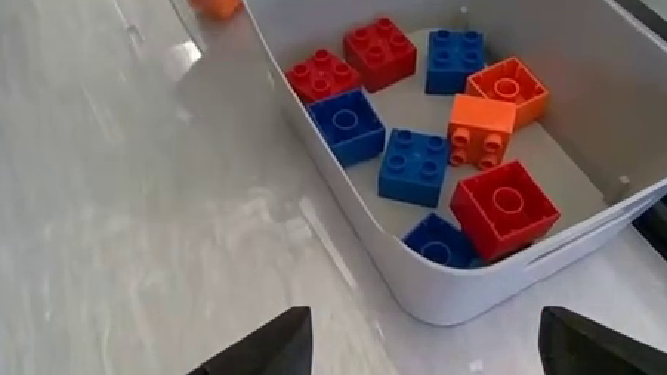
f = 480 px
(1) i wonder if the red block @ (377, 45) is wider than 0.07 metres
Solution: nope
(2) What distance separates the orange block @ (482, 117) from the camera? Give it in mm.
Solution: The camera is 239 millimetres from the orange block @ (482, 117).
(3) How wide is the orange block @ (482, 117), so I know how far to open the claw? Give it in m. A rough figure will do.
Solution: It's about 0.03 metres across.
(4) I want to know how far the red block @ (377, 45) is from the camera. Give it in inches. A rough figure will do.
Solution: Around 11 inches.
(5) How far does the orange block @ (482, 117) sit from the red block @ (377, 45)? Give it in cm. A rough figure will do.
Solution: About 8 centimetres.
